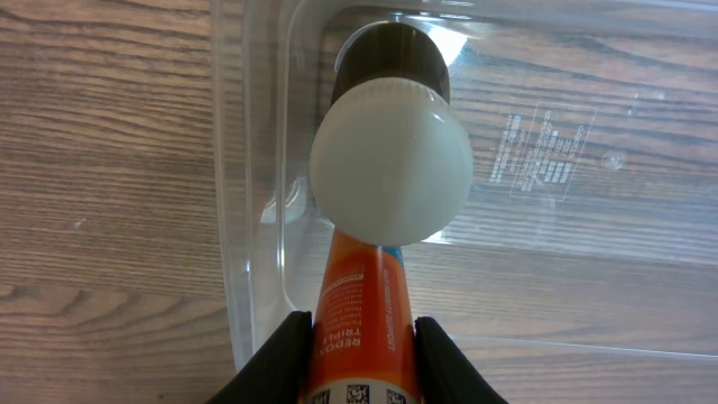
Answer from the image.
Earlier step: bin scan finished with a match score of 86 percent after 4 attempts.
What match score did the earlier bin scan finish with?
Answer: The bin scan finished with a match score of 86 percent.
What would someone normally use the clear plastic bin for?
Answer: It is normally used for storing or organising things.
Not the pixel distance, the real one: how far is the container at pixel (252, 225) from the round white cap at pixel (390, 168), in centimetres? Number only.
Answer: 15.3
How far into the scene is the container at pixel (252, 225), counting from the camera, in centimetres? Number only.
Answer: 20.0
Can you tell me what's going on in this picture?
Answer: A dark gripper is at an orange-red labelled item over a clear plastic bin on a wood-grain surface, with a round white lid and a dark cylindrical object also in view.
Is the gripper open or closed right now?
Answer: It looks closed around the orange-red item, with a dark finger on each side of it.
